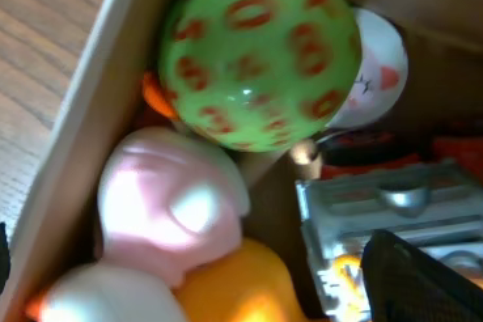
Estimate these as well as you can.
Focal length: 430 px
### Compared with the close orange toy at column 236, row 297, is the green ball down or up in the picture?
Up

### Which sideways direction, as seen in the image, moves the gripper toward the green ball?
Right

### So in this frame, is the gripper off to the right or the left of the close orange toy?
Left

